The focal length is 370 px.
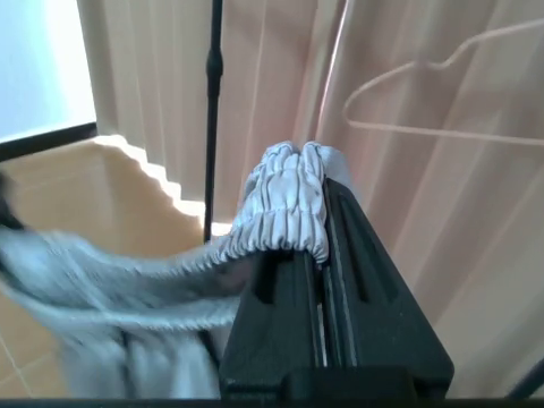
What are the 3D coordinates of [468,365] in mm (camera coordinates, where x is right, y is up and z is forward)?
(542, -446, 992)

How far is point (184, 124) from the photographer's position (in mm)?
1221

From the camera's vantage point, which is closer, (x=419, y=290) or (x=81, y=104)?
(x=419, y=290)

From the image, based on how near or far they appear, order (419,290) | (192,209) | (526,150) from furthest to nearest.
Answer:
(192,209)
(419,290)
(526,150)

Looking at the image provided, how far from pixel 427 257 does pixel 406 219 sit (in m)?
0.116

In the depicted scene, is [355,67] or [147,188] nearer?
[355,67]

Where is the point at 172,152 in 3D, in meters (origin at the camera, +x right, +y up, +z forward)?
(-0.353, 0.184, 1.328)

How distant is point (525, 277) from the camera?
0.797m

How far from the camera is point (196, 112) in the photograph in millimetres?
1147

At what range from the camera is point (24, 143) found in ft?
5.530

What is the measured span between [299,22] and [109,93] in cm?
88.0

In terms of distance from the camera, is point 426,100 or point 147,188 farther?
point 147,188

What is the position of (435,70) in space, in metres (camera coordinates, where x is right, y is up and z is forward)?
(0.322, 0.262, 0.713)

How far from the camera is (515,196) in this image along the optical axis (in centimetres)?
73.2

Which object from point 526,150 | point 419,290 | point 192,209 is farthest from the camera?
point 192,209

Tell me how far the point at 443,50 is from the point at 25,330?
125.2cm

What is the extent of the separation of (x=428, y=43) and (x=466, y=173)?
0.281 m

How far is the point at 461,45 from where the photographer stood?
66.8 cm

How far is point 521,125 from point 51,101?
6.167ft

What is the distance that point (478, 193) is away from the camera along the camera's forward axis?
774 millimetres

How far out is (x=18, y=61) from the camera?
62.40 inches

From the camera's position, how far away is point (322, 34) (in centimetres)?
81.2

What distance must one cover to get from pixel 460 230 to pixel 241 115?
2.126ft
